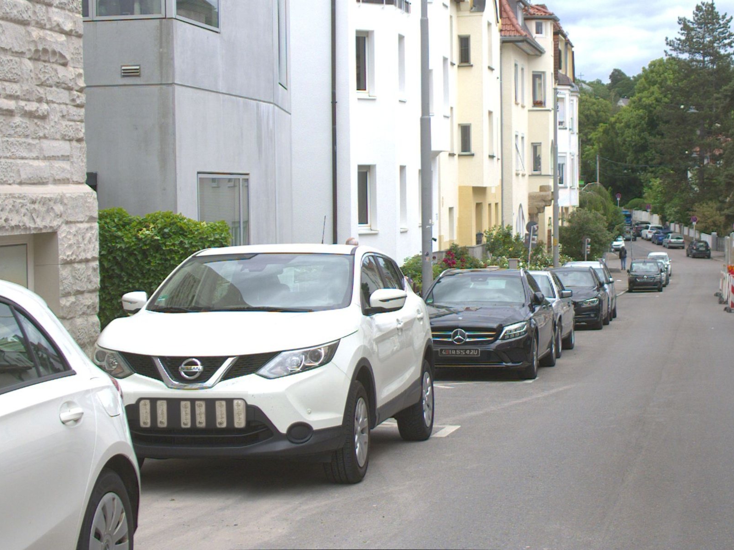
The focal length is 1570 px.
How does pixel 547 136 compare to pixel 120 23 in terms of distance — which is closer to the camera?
pixel 120 23

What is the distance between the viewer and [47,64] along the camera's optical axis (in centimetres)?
1464

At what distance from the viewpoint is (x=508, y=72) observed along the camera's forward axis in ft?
209

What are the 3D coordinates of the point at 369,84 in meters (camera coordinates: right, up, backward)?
(0.07, 4.90, -40.66)

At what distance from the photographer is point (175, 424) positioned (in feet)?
31.4

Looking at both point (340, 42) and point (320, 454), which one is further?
point (340, 42)

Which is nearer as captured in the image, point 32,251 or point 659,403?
point 32,251

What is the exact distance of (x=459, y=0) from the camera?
46784 millimetres

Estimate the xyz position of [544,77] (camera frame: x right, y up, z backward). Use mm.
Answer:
(8303, 9206, -73643)

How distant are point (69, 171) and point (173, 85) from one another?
749 cm

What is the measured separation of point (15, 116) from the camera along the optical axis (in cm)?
1398

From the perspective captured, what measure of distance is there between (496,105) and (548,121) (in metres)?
17.2

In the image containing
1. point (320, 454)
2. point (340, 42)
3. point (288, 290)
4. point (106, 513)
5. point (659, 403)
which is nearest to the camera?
point (106, 513)

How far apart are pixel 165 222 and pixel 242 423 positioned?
10343mm

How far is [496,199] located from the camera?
5987cm

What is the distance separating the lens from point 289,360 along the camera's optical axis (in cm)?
962

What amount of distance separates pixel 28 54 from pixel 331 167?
22.2m

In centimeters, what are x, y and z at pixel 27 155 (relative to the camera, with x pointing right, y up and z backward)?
(-308, 108, -1424)

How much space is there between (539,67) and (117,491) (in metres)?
68.8

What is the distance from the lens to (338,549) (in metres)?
8.13

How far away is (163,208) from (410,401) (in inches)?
466

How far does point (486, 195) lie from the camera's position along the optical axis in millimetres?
57010

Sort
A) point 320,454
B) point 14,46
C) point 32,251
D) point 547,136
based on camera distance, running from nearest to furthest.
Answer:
point 320,454 < point 14,46 < point 32,251 < point 547,136
